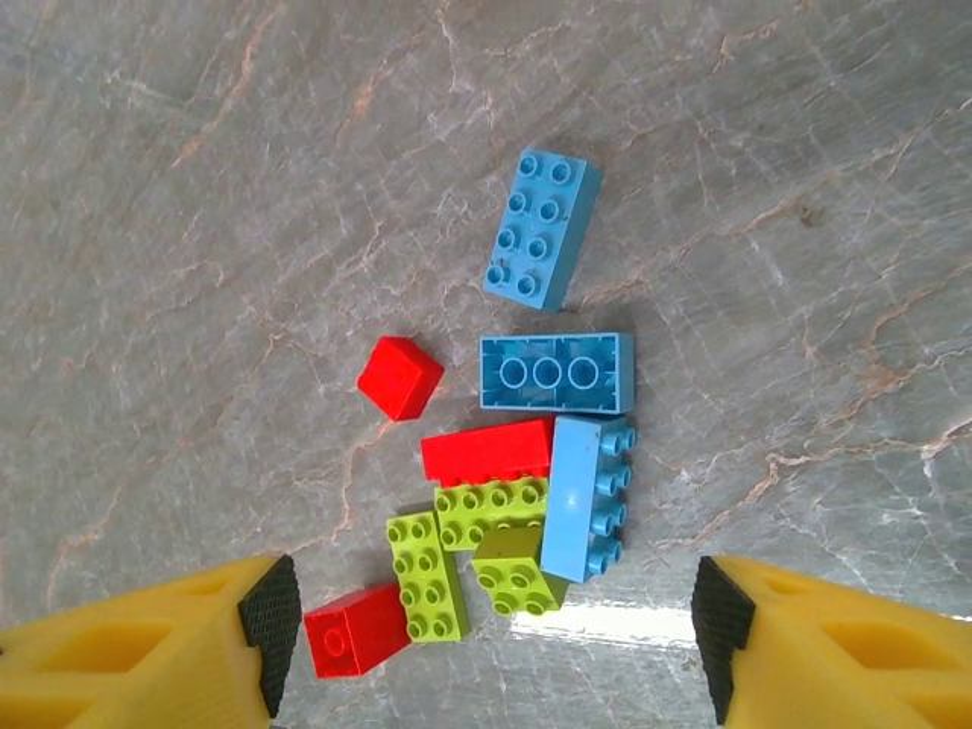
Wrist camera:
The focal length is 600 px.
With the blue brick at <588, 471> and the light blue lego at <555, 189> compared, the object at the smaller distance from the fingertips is the blue brick.
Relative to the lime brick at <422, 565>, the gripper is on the right.
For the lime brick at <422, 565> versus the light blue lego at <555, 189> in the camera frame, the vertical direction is down.
